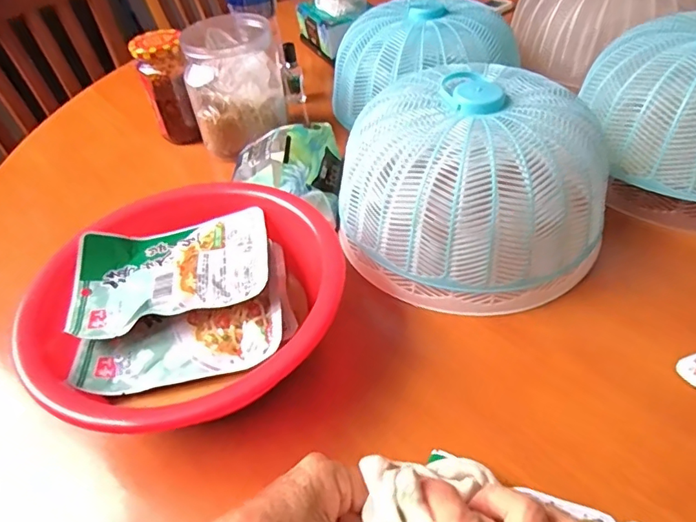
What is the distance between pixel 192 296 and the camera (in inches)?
14.84

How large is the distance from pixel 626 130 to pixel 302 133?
307 mm

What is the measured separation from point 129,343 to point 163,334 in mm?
26

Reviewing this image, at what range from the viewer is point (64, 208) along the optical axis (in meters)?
0.65

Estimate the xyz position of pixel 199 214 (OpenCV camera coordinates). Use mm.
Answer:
(-130, -41, 452)

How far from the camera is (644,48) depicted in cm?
47.7

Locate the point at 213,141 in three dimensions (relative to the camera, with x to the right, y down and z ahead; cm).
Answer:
(-16.1, -14.4, 62.2)

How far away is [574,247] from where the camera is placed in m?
0.41

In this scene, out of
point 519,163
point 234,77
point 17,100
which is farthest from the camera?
point 17,100

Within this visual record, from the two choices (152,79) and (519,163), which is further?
(152,79)

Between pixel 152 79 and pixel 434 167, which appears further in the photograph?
pixel 152 79

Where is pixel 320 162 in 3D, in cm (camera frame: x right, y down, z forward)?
(-2.8, -10.1, 52.9)

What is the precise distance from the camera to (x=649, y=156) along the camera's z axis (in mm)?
462

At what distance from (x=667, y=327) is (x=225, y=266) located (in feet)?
1.13

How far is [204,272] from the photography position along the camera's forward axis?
0.40 m

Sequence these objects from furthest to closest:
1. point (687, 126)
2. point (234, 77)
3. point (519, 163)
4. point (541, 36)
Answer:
point (541, 36) > point (234, 77) > point (687, 126) > point (519, 163)

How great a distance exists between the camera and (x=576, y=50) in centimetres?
63.2

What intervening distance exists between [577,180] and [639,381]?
0.15 meters

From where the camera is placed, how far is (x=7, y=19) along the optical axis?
969mm

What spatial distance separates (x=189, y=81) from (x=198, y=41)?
6.1 cm

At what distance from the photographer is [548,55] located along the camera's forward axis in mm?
653

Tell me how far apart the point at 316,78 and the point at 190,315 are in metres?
0.57

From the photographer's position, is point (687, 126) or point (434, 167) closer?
point (434, 167)
